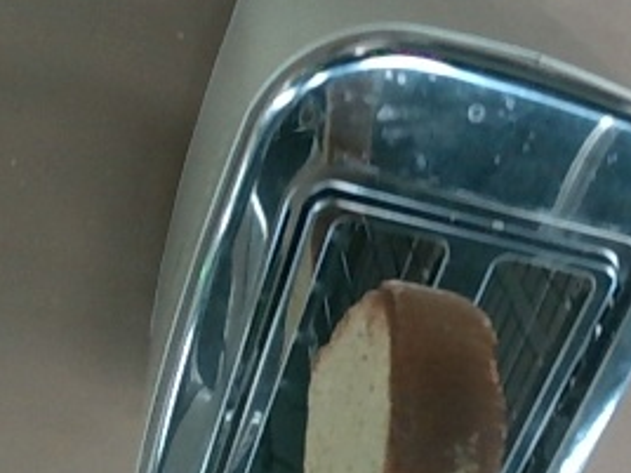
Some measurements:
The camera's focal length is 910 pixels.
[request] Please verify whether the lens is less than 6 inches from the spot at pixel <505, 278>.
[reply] No.
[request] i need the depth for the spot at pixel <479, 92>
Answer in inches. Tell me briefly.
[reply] The spot at pixel <479, 92> has a depth from the camera of 10.0 inches.
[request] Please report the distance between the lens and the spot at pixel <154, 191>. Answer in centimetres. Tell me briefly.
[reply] The distance between the lens and the spot at pixel <154, 191> is 46.2 centimetres.
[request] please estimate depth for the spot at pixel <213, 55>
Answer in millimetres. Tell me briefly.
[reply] Seen from the camera, the spot at pixel <213, 55> lies at a depth of 431 millimetres.
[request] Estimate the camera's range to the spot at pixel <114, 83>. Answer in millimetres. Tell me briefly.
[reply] The distance from the camera to the spot at pixel <114, 83> is 435 millimetres.
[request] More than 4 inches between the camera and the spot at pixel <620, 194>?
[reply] Yes.
